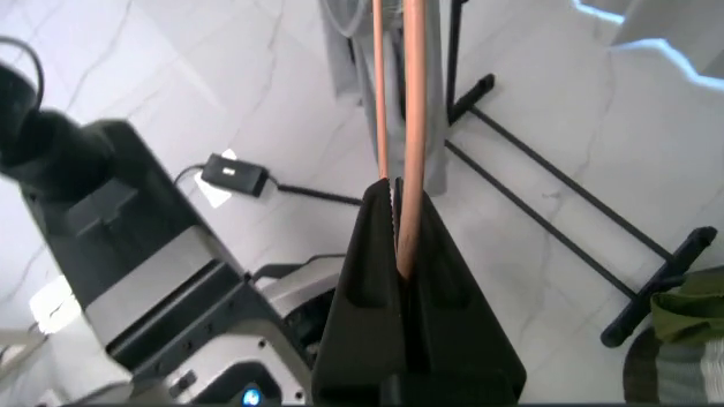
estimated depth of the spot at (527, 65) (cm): 122.3
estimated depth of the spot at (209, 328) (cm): 39.8
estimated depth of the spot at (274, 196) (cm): 119.8
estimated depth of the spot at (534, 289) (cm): 99.3
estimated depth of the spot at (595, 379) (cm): 90.3
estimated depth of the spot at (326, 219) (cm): 114.9
